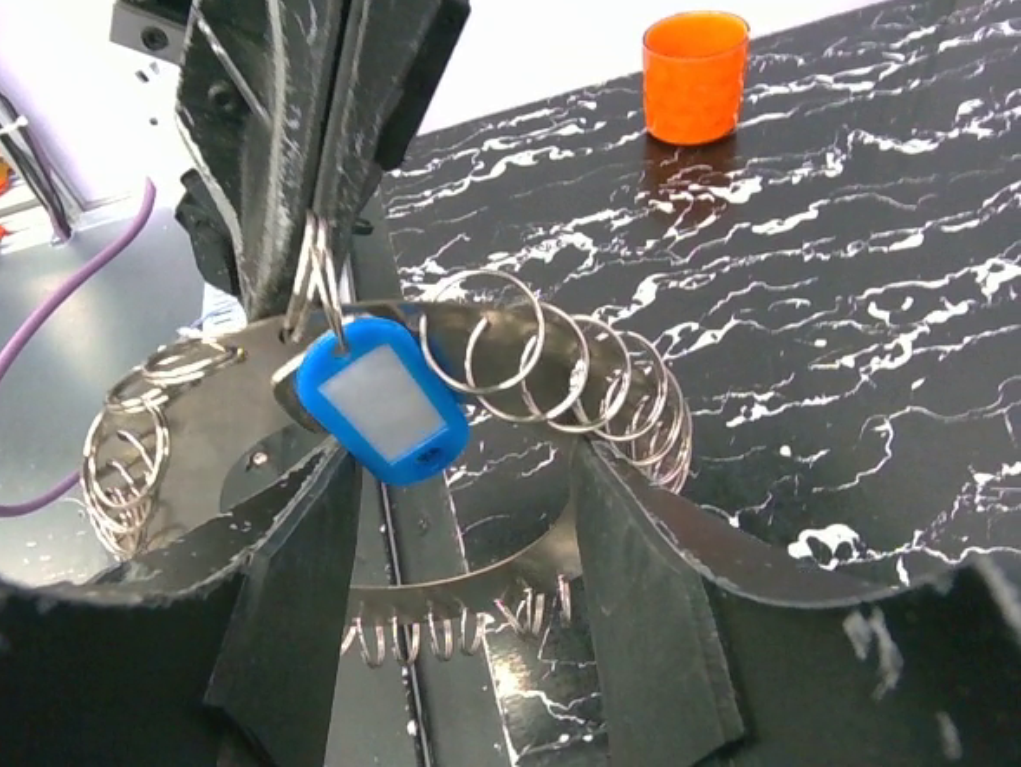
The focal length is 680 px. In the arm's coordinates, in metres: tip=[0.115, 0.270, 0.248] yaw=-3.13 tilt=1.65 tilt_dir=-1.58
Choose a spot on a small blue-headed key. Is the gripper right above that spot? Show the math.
Small blue-headed key: pixel (377, 399)
Spot straight below the gripper: (465, 446)
Offset right in the picture ≈ -0.009 m
Offset up in the picture ≈ -0.014 m (as if seen from straight overhead; perspective puts the point's pixel above the landing spot)
Picture right, in the arm's axes = (cos(yaw), sin(yaw)) = (cos(-3.13), sin(-3.13)) = (-1.000, -0.012)
Picture up, in the arm's axes = (-sin(yaw), cos(yaw)) = (0.012, -1.000)
Move = offset right · picture right + offset up · picture up = -0.009 · (-1.000, -0.012) + (-0.014) · (0.012, -1.000) = (0.009, 0.014) m
Target = tip + move = (0.115, 0.270) + (0.009, 0.014) = (0.124, 0.284) m
Distance to move = √(0.009² + 0.014²) = 0.017 m
Lined up (within 0.02 m)? 0.017 < 0.02, so yes
